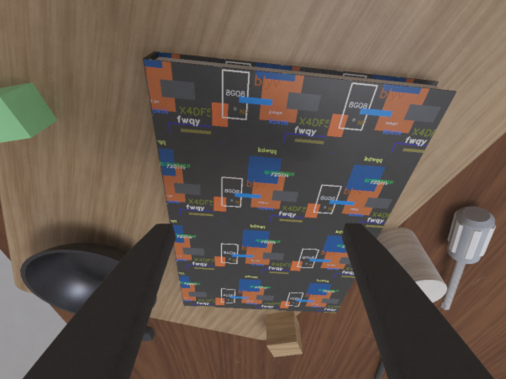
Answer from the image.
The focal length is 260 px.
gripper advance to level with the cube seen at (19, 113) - 2.0 inches
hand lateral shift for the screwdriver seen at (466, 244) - 5.7 inches right
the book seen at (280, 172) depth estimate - 5.8 inches
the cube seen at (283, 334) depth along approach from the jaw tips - 1.7 inches
